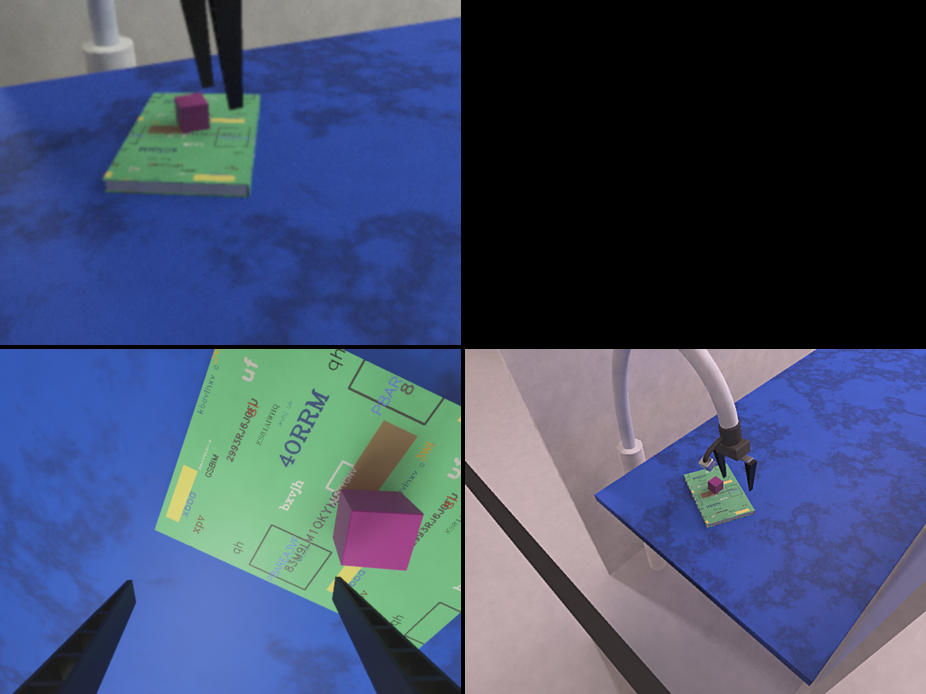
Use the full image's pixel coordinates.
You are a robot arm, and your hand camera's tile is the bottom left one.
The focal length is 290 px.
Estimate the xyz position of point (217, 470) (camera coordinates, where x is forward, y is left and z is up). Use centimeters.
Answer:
(18.3, 0.8, 3.2)

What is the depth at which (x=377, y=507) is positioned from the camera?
0.147m

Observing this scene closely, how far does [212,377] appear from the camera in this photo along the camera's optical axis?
160 mm

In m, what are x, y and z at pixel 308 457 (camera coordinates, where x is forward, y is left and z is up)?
(0.170, -0.046, 0.038)

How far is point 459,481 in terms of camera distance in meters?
0.161

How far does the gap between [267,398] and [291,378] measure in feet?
0.051

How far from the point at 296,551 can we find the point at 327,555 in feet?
0.068

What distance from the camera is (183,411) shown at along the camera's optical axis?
0.186 meters

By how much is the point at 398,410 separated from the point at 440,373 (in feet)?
0.107

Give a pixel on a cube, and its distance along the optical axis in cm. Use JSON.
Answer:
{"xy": [375, 528], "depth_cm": 14.7}

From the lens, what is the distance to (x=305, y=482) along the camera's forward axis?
0.579 ft

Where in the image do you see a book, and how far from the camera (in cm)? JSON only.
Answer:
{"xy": [297, 466], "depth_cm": 17.3}

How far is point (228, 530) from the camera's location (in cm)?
20.0

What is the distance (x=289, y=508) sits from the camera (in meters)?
0.185

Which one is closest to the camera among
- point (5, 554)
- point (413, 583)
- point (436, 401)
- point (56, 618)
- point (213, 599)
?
point (436, 401)

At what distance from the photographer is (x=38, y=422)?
208 millimetres

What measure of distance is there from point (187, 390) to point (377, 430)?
0.115 metres

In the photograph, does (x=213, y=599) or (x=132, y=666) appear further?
(x=132, y=666)

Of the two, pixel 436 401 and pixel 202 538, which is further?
pixel 202 538
